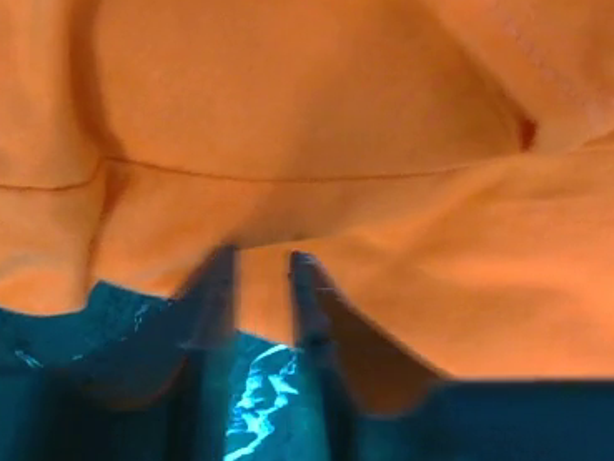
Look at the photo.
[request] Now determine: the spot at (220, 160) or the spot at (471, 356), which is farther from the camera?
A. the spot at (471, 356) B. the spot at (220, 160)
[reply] A.
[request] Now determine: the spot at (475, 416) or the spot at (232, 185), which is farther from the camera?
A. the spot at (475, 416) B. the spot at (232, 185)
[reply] B.
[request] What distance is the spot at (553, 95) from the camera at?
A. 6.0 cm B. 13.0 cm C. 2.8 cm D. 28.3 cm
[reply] B.
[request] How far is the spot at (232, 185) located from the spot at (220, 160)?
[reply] 0.7 cm
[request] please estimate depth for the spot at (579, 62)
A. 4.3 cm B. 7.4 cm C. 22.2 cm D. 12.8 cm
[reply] D.
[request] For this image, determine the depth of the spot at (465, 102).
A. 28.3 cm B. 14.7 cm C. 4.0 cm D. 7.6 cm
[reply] B.
